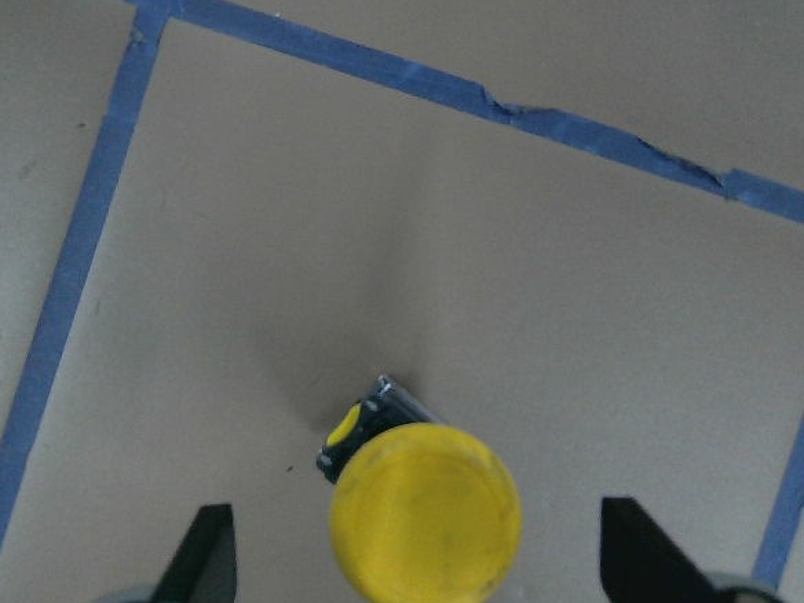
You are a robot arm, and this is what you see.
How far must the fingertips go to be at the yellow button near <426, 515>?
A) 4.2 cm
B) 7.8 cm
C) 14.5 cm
A
